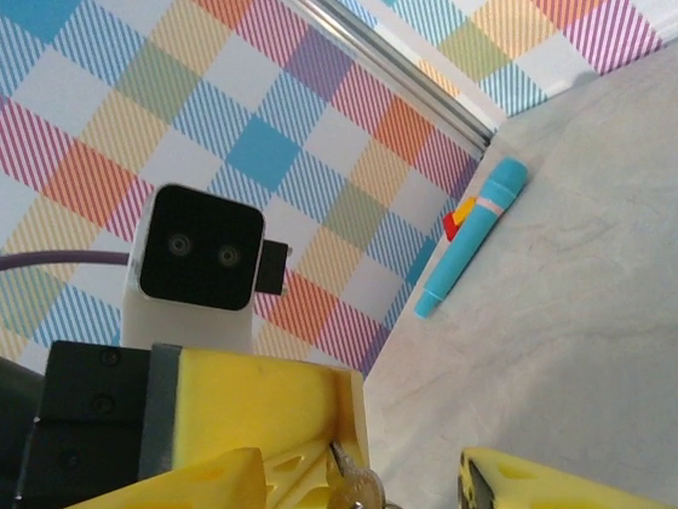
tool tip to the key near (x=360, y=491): 0.7 cm
